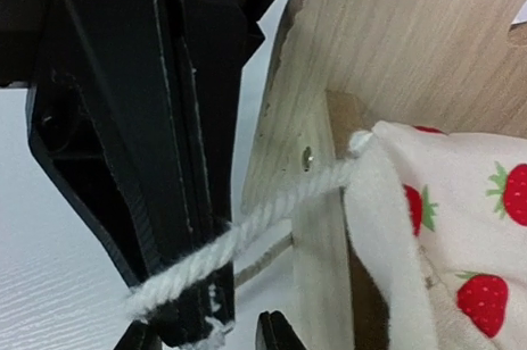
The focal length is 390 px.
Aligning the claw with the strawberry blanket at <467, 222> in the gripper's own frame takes 2.4 inches right and 1.3 inches up.
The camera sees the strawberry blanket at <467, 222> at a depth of 3.1 inches.
